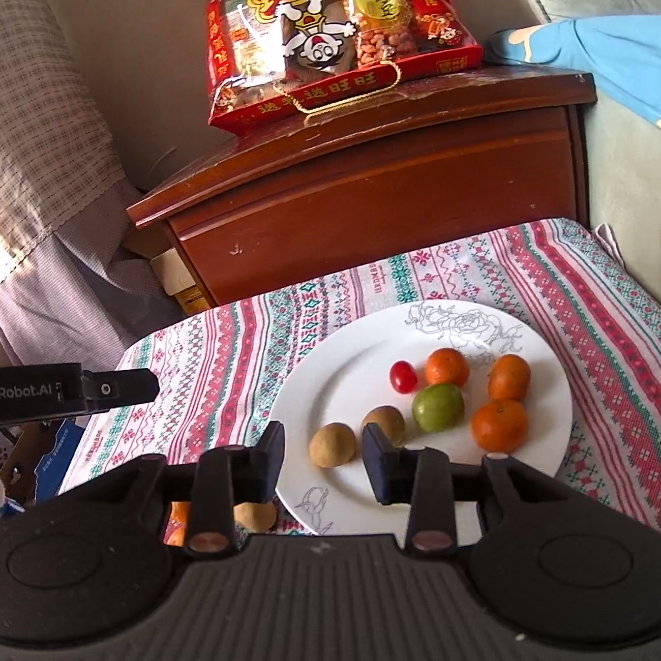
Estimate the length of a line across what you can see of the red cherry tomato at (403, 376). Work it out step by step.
Actual size ≈ 2.4 cm
Endpoints: (398, 361), (409, 393)
Size in pixels = √((409 − 398)² + (393 − 361)²) = 34 px
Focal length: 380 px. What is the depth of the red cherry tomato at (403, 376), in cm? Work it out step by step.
Distance from the camera = focal length × actual size ÷ size in pixels = 380 × 2.4 ÷ 34 = 26.8 cm
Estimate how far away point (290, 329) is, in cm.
37.3
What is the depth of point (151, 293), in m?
0.591
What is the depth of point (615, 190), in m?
0.255
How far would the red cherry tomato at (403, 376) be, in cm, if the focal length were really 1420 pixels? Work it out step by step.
Distance from the camera = focal length × actual size ÷ size in pixels = 1420 × 2.4 ÷ 34 = 100.2 cm
